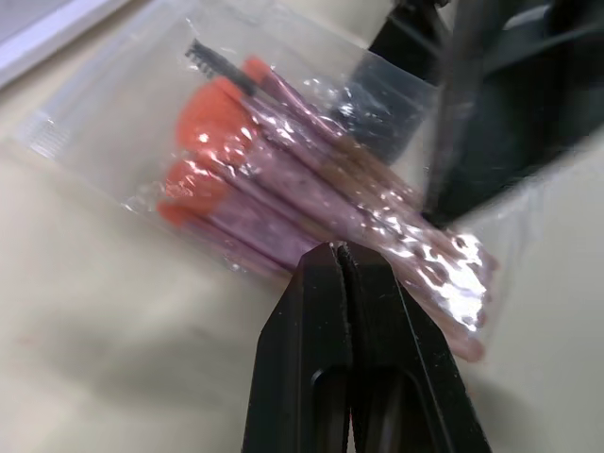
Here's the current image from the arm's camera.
Question: Estimate depth: pixel [316, 159]. In millimetres, please. A rough figure will do. Spell it out.
Answer: One hundred nineteen millimetres

Question: Need depth of pixel [75, 146] from the camera. In millimetres, please. A rough figure will do. Spell it out.
Answer: One hundred eleven millimetres

Question: whats closer to the camera pixel [166, 215] or pixel [519, 158]
Answer: Pixel [519, 158]

